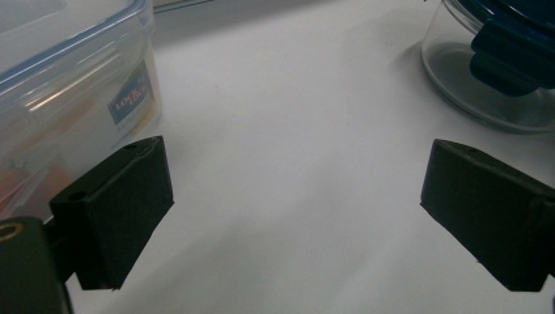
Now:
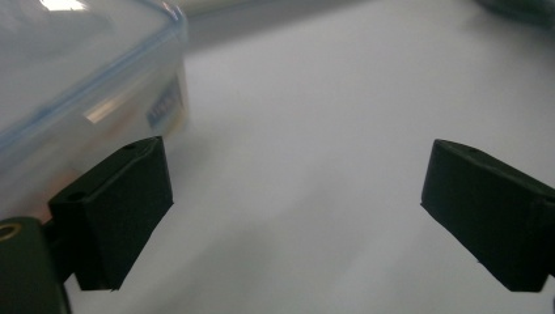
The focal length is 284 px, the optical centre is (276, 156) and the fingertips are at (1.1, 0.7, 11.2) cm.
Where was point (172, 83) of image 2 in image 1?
[137, 72]
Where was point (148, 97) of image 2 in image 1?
[109, 86]
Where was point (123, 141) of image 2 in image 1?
[81, 137]
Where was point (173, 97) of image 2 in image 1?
[140, 88]
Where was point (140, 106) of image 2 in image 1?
[99, 97]
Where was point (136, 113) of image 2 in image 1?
[95, 104]
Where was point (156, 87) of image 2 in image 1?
[118, 75]
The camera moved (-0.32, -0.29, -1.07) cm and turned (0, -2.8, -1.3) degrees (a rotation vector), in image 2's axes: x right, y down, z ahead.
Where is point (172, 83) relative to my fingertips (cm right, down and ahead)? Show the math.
Match in image 1: (137, 72)
Lens distortion: small
With the camera's turn undone = (137, 72) rotated by (0, 2.8, 1.3) degrees = (156, 71)
Parallax in x = 156 - 172 = -16 px
Pixels from centre = 156 - 276 = -120 px
Depth = (focal length * move right - pixels from centre * move ahead) / parallax = (284 * (-0.32) - (-120) * (-1.07)) / (-16) = (-90.88 - 128.4) / (-16) = -219.28 / (-16) = 13.7 cm
Right of the camera = (x - centre x) * depth / focal length = (172 - 276) * 13.7 / 284 = -5.0 cm
Down from the camera = (y - centre y) * depth / focal length = (83 - 156) * 13.7 / 284 = -3.5 cm
From the fingertips = (right, down, depth) - fingertips = (-5.0, -3.5, 13.7) - (1.1, 0.7, 11.2) = (-6.1, -4.2, 2.5) cm
Between the fingers? no
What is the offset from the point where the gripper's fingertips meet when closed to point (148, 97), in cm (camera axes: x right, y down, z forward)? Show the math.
Match in image 1: (109, 86)
Lens distortion: small
With the camera's turn undone = (109, 86) rotated by (0, 2.8, 1.3) degrees = (129, 84)
Parallax in x = 129 - 148 = -19 px
Pixels from centre = 129 - 276 = -147 px
Depth = (focal length * move right - pixels from centre * move ahead) / parallax = (284 * (-0.32) - (-147) * (-1.07)) / (-19) = (-90.88 - 157.29) / (-19) = -248.17 / (-19) = 13.1 cm
Right of the camera = (x - centre x) * depth / focal length = (148 - 276) * 13.1 / 284 = -5.9 cm
Down from the camera = (y - centre y) * depth / focal length = (97 - 156) * 13.1 / 284 = -2.7 cm
From the fingertips = (right, down, depth) - fingertips = (-5.9, -2.7, 13.1) - (1.1, 0.7, 11.2) = (-7.0, -3.4, 1.9) cm
Between the fingers? no
